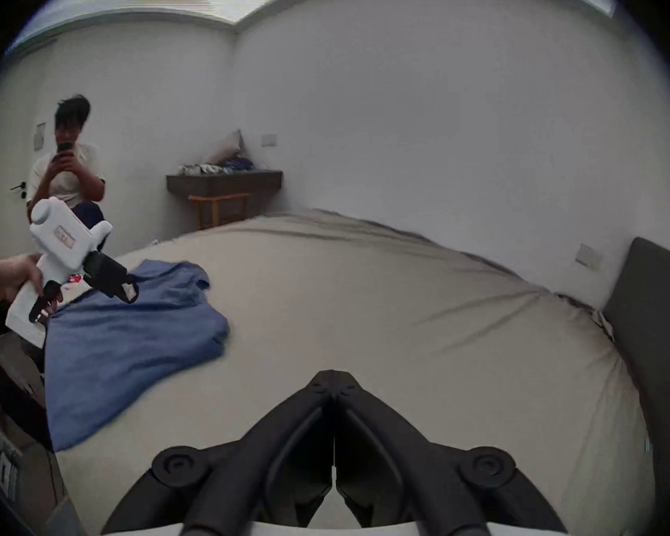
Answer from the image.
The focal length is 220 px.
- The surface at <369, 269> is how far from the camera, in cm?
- 72.7 cm
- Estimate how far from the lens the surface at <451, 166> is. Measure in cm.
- 95.1 cm
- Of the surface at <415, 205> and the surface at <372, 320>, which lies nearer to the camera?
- The surface at <372, 320>
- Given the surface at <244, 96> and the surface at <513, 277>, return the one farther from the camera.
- The surface at <244, 96>
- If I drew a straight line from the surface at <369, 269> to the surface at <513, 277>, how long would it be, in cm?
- 76.8 cm
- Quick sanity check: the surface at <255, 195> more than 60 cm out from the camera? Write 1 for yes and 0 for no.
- 1
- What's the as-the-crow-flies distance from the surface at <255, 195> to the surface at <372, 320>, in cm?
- 146.8 cm
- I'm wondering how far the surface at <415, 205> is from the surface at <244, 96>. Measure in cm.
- 178.1 cm
